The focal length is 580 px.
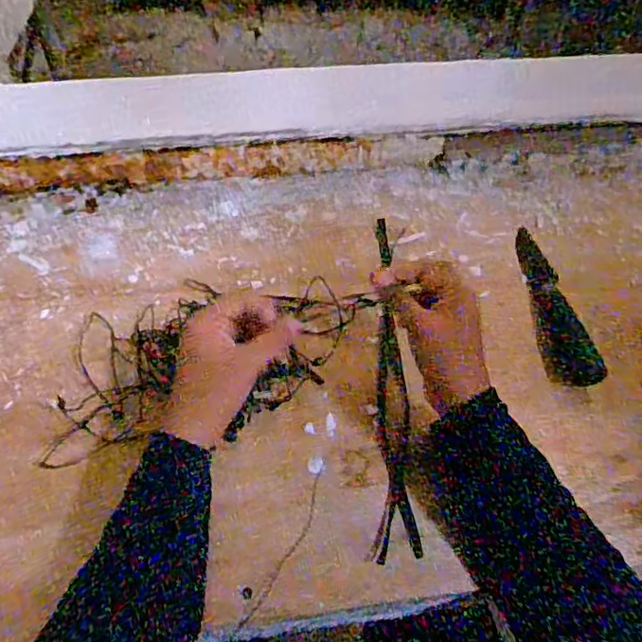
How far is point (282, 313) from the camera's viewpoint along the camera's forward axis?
21.59 inches

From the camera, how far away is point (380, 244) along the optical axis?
1.995ft

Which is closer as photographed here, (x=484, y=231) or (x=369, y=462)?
(x=369, y=462)

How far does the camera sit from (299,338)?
0.53m

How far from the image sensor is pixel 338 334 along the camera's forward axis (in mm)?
533

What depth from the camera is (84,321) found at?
531 mm

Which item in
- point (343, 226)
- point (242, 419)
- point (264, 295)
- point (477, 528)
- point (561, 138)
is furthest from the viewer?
point (561, 138)

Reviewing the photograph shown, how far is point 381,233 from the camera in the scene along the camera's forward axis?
0.62m

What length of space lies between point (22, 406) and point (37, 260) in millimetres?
165

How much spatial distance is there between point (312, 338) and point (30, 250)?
0.30 metres

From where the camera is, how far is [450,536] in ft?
1.42

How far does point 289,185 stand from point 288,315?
0.610 feet

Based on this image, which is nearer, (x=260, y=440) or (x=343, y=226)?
(x=260, y=440)

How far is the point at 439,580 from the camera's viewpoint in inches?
16.41

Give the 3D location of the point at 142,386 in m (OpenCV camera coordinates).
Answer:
(-0.152, 0.056, 0.491)

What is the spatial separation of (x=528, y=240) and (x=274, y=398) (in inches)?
13.07

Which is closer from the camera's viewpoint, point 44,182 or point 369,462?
point 369,462

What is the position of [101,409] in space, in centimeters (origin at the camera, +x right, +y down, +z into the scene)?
(-18.2, 7.3, 47.6)

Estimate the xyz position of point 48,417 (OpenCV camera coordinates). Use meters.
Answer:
(-0.223, 0.079, 0.472)

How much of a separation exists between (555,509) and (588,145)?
0.48 metres

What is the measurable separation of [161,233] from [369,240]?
0.22 metres

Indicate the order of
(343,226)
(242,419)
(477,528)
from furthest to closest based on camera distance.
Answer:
(343,226)
(242,419)
(477,528)

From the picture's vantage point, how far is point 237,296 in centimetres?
55.9
